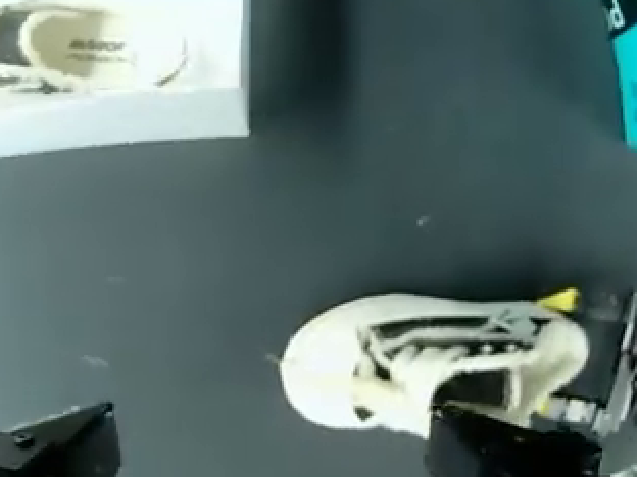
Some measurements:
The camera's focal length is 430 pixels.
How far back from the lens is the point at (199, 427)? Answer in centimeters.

Maybe 33.5cm.

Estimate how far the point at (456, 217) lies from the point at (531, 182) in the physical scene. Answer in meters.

About 0.087m apart.

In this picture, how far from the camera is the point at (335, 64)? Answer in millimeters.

The point at (335, 64) sits about 329mm away.

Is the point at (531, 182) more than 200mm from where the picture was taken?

yes

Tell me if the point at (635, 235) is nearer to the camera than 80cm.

yes

